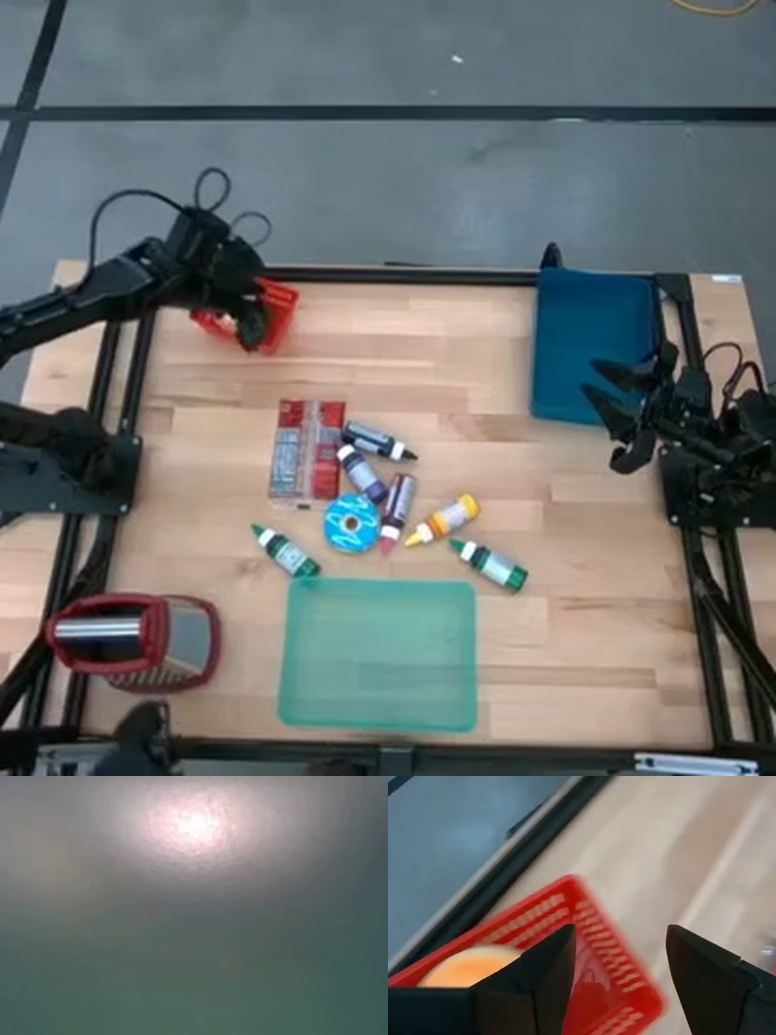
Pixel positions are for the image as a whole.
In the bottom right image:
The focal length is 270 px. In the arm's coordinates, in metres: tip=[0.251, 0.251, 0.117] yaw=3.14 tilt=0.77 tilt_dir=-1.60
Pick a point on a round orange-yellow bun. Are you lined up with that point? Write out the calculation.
Round orange-yellow bun: pixel (468, 965)
Spot straight below the gripper: (606, 972)
Error right in the picture ≈ -0.090 m
Error up in the picture ≈ -0.002 m
Picture right, in the arm's axes = (cos(yaw), sin(yaw)) = (cos(3.14), sin(3.14)) = (-1.000, 0.002)
Picture up, in the arm's axes = (-sin(yaw), cos(yaw)) = (-0.002, -1.000)
Move = error right × picture right + error up × picture up = -0.090 × (-1.000, 0.002) + (-0.002) × (-0.002, -1.000) = (0.090, 0.002) m
Goal = tip + move = (0.251, 0.251) + (0.090, 0.002) = (0.341, 0.253) m
Distance to move = √(0.090² + 0.002²) = 0.090 m
Lined up (within 0.02 m)? 0.090 ≥ 0.02, so no
